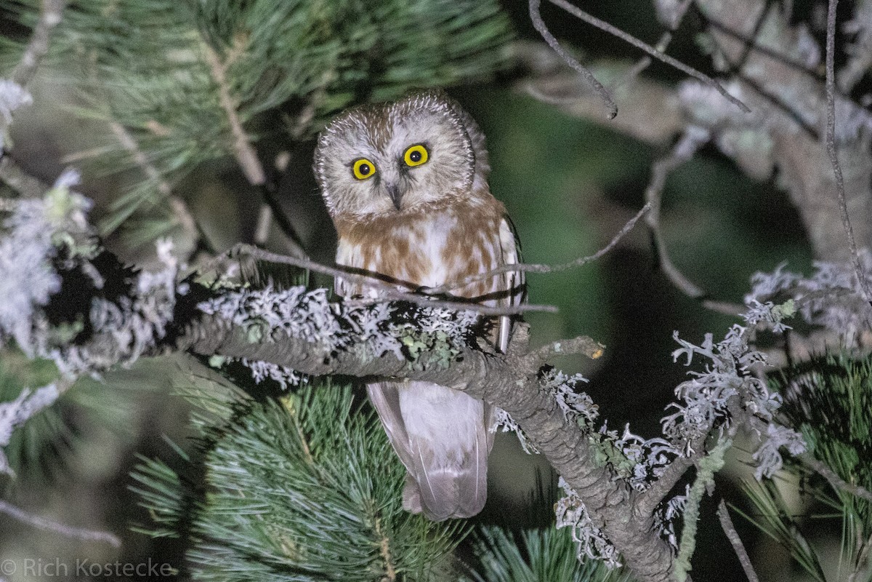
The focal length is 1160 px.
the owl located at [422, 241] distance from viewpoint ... 23 inches.
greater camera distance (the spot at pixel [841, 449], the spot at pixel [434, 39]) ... The spot at pixel [434, 39].
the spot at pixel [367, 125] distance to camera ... 23 inches.
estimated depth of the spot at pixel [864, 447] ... 18 inches.
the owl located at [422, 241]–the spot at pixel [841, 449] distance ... 9 inches.
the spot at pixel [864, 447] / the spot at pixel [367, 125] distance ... 11 inches.
